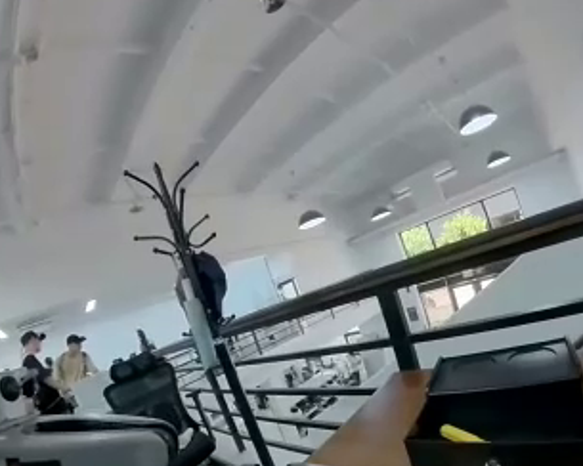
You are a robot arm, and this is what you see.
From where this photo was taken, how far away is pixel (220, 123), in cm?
~409.8 centimetres
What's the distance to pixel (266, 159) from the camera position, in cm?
~513.5 centimetres
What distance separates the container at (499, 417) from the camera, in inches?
~12.4 inches
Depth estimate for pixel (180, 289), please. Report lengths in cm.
~100.1 centimetres
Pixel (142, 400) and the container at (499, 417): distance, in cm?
~197.1 centimetres
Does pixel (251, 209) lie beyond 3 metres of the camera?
Yes
